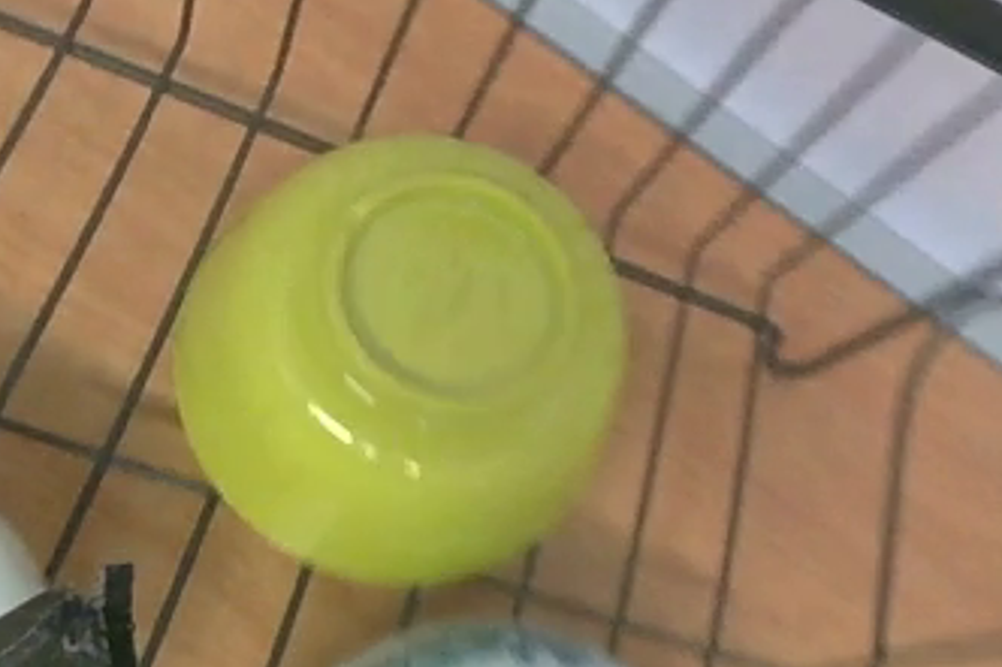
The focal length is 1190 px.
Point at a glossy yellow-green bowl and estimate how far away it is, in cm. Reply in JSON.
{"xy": [402, 342], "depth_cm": 25.9}
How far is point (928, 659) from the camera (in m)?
0.353
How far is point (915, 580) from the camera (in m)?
0.363
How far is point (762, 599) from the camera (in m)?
0.338
